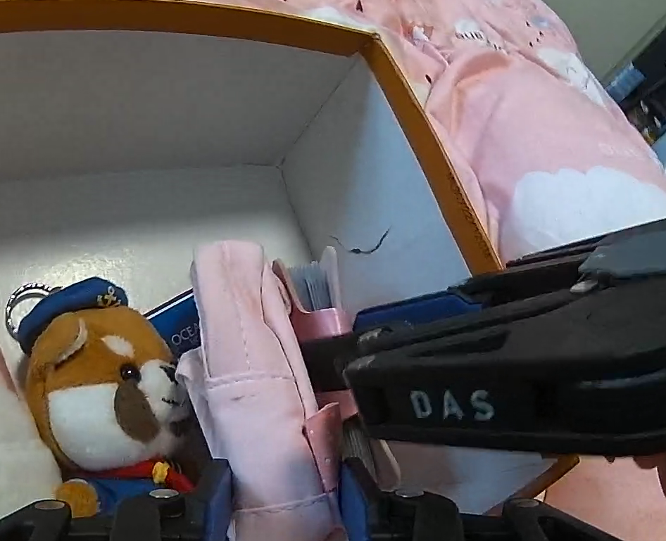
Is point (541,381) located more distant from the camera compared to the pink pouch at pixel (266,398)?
No.
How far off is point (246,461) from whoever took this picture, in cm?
14.5 cm.
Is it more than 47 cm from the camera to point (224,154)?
No.
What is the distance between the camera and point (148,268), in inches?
9.8 in.
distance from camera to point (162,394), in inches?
6.9 in.
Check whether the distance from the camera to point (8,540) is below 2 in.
No.
